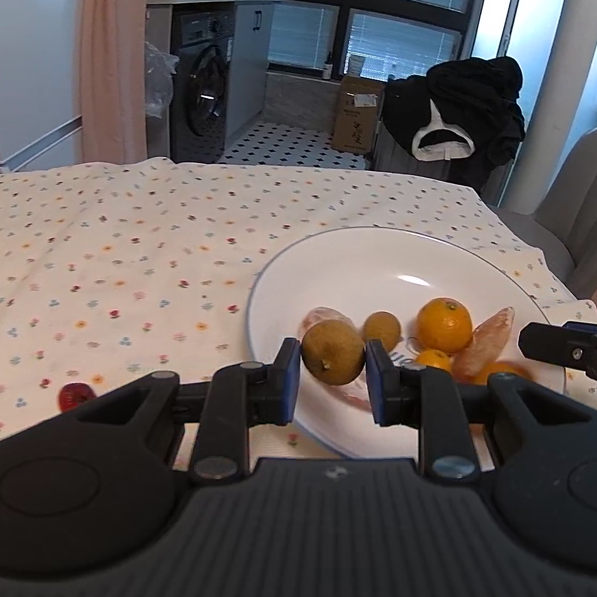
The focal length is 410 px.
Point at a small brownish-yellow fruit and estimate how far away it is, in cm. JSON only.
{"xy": [331, 344], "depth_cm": 14.8}
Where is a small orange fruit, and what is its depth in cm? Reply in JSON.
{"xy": [443, 327], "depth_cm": 25.1}
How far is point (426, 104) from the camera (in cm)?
108.3
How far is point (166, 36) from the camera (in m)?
1.254
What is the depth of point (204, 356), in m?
0.239
